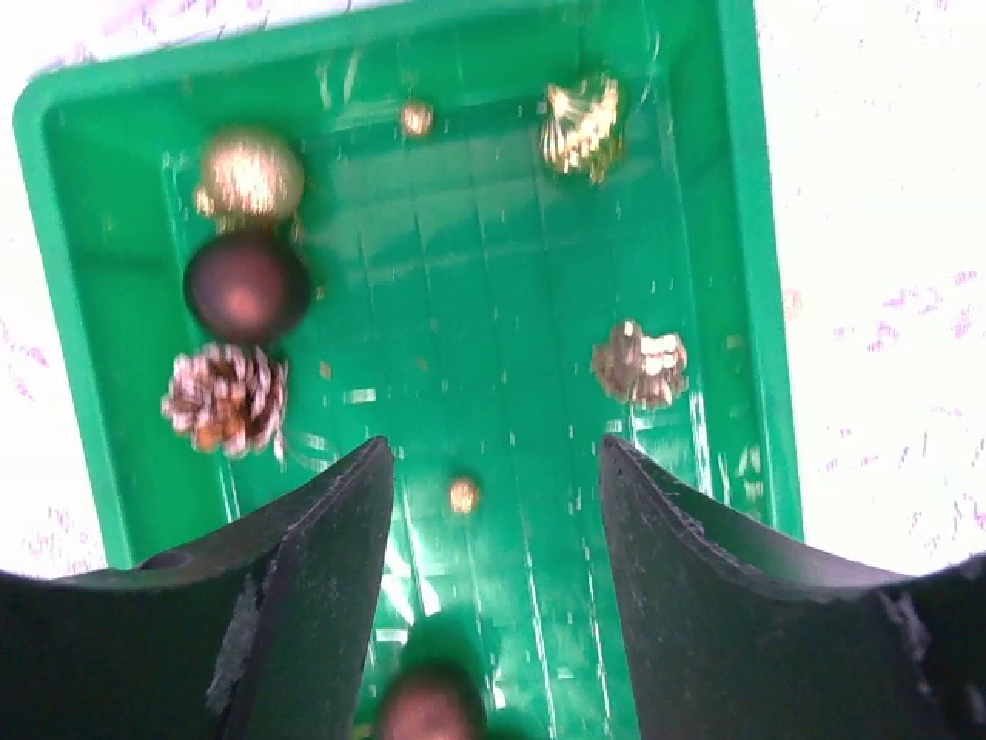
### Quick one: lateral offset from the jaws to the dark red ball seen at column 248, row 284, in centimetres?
9.1 cm to the left or so.

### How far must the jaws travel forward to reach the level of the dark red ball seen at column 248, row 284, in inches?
3.5 in forward.

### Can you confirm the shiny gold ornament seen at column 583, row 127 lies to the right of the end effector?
Yes

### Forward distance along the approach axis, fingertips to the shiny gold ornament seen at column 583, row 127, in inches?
The shiny gold ornament seen at column 583, row 127: 5.2 in.

